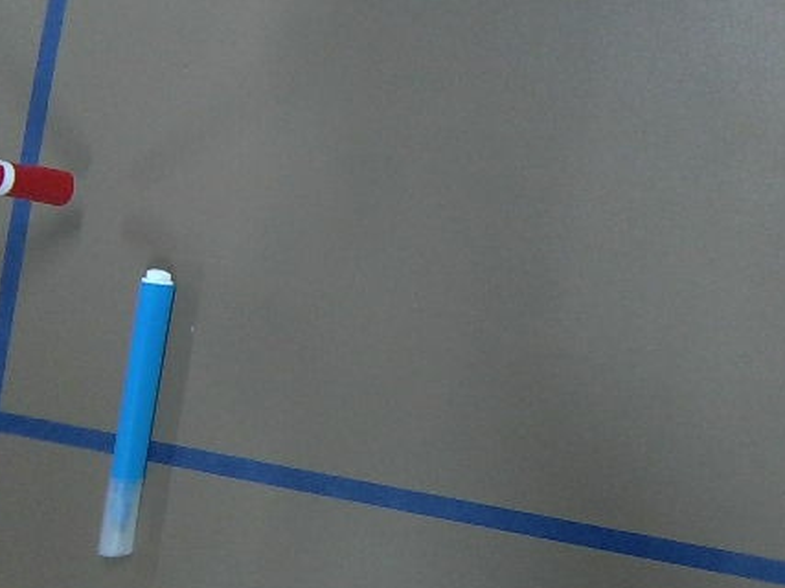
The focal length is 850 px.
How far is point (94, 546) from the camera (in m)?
0.406
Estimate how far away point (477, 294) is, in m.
0.391
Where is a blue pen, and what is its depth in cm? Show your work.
Pixel: (153, 305)
Edge pixels: (115, 556), (159, 271)
Size in the image = sqrt((159 - 115)**2 + (556 - 271)**2) = 288 px
True size ~ 13.5 cm
Distance = focal length * true size / size in the image = 850 * 13.5 / 288 = 39.8 cm
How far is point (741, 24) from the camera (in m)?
0.385
